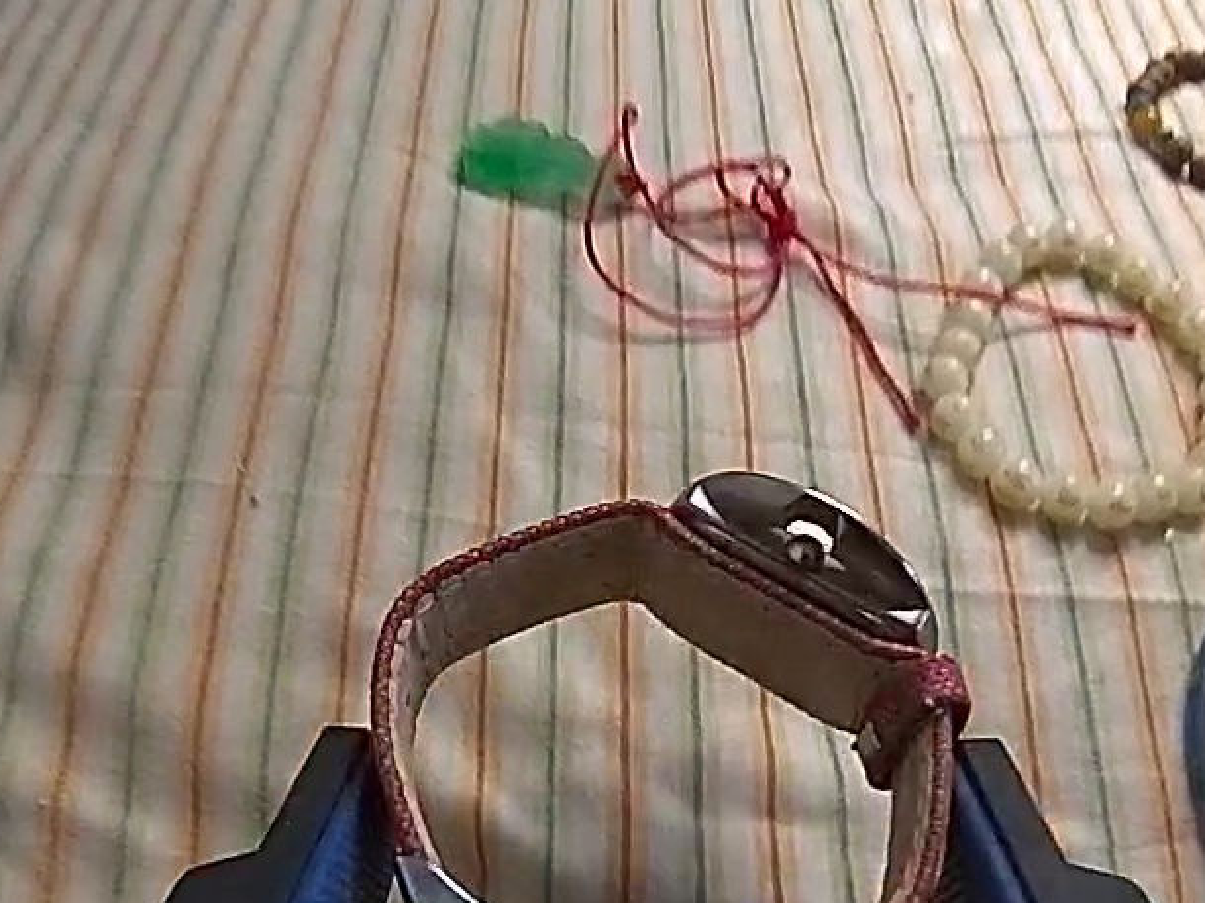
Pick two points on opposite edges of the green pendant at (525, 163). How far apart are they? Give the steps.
Physical size ≈ 2.6 cm
Endpoints: (460, 147), (603, 182)
Size in pixels = √((603 − 460)² + (182 − 147)²) = 147 px
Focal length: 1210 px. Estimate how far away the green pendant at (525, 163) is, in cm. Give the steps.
Distance = focal length × physical size / size in pixels = 1210 × 2.6 / 147 = 21.4 cm
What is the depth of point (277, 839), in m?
0.095
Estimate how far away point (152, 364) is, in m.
0.176
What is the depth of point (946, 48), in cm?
23.9
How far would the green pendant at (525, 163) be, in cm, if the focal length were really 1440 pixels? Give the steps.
Distance = focal length × physical size / size in pixels = 1440 × 2.6 / 147 = 25.5 cm
